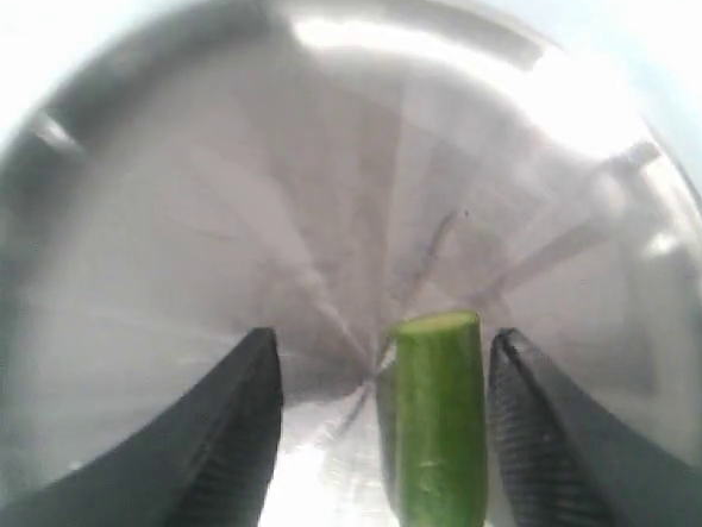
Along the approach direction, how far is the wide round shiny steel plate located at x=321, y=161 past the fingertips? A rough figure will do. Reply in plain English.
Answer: Projected onto the approach axis, the distance from the fingertips to the wide round shiny steel plate located at x=321, y=161 comes to 10cm.
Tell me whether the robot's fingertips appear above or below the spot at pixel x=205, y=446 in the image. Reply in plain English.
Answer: In the image, the robot's fingertips are above the spot at pixel x=205, y=446.
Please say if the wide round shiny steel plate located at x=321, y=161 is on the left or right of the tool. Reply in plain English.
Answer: To bring the tool in line with the wide round shiny steel plate located at x=321, y=161, nudge it left.
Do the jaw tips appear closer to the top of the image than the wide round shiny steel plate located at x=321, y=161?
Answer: No.
